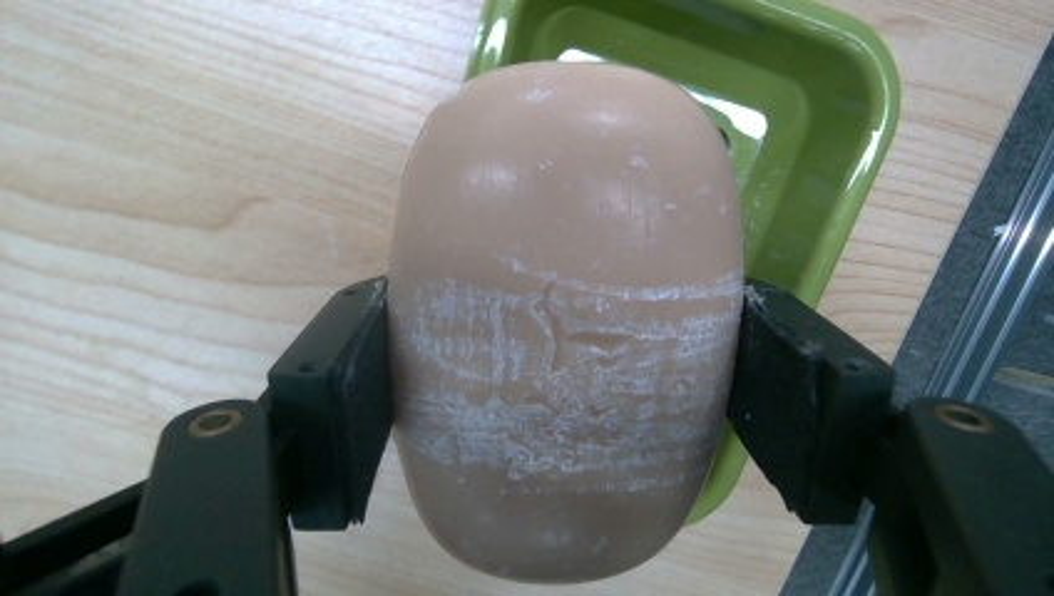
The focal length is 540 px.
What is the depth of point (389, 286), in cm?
8.6
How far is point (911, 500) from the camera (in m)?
0.06
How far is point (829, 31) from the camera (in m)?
0.11
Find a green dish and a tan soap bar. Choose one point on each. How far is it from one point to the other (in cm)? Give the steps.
Green dish: pixel (784, 68), depth ≈ 12.9 cm
Tan soap bar: pixel (565, 291), depth ≈ 7.3 cm
Offset across the image ≈ 7.9 cm
Depth offset = 12.9 - 7.3 = 5.6 cm
Distance = √(offset across the image² + depth offset²) = √(7.9² + 5.6²) = 9.7 cm
